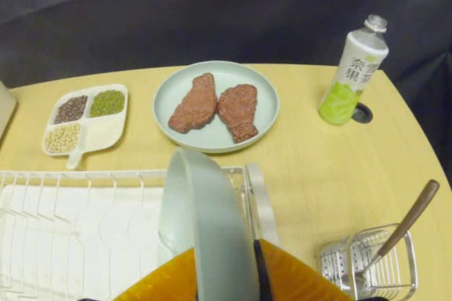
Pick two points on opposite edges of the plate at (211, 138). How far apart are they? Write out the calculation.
Physical size ≈ 21.2 cm
Opposite edges: (153, 106), (278, 106)
Size in the image = 278 - 153 = 125 px
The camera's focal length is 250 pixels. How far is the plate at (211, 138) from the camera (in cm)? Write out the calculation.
Distance from the camera = focal length * physical size / size in the image = 250 * 21.2 / 125 = 42.4 cm
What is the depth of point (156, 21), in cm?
47.9
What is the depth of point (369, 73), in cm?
30.5
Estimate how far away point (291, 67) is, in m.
0.530
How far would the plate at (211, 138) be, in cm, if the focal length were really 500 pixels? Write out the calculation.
Distance from the camera = focal length * physical size / size in the image = 500 * 21.2 / 125 = 84.8 cm
